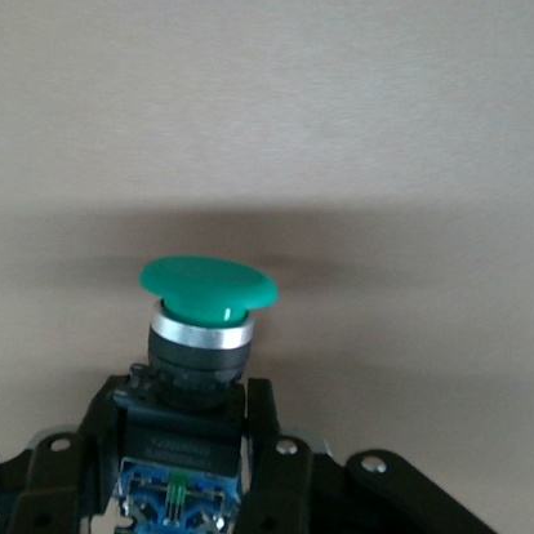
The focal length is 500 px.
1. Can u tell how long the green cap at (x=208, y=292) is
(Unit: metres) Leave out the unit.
0.038
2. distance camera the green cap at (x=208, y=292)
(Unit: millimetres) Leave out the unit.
134
